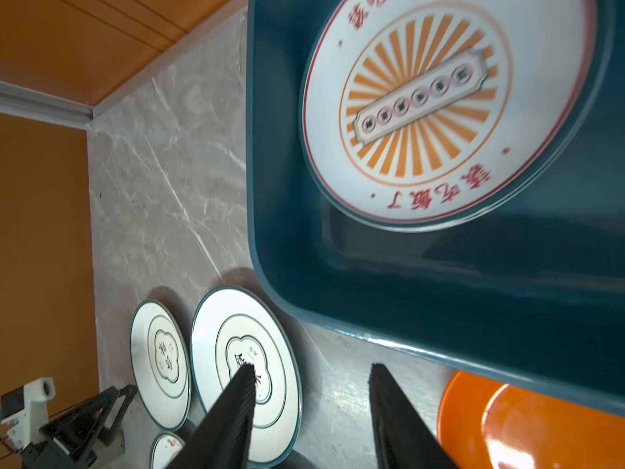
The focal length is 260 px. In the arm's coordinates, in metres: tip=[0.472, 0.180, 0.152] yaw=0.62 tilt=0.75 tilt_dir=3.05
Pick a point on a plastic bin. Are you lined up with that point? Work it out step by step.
Plastic bin: at (545, 297)
Spot straight below the gripper: (375, 322)
Gap right in the image ≈ 0.078 m
Gap up in the image ≈ 0.012 m
Image right, in the arm's axes = (cos(yaw), sin(yaw)) = (cos(0.62), sin(0.62)) = (0.814, 0.581)
Image up, in the arm's axes = (-sin(yaw), cos(yaw)) = (-0.581, 0.814)
Move = gap right × image right + gap up × image up = 0.078 × (0.814, 0.581) + 0.012 × (-0.581, 0.814) = (0.057, 0.055) m
Goal = tip + move = (0.472, 0.180) + (0.057, 0.055) = (0.529, 0.235) m
Length of the move = √(0.057² + 0.055²) = 0.079 m
Lined up (within 0.02 m)? 0.079 ≥ 0.02, so no
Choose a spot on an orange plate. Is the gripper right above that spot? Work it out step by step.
Orange plate: at (503, 427)
Spot straight below the gripper: (375, 322)
Gap right in the image ≈ 0.059 m
Gap up in the image ≈ -0.072 m
Image right, in the arm's axes = (cos(yaw), sin(yaw)) = (cos(0.62), sin(0.62)) = (0.814, 0.581)
Image up, in the arm's axes = (-sin(yaw), cos(yaw)) = (-0.581, 0.814)
Move = gap right × image right + gap up × image up = 0.059 × (0.814, 0.581) + (-0.072) × (-0.581, 0.814) = (0.090, -0.024) m
Goal = tip + move = (0.472, 0.180) + (0.090, -0.024) = (0.562, 0.156) m
Length of the move = √(0.090² + (-0.024)²) = 0.093 m
Lined up (within 0.02 m)? 0.093 ≥ 0.02, so no
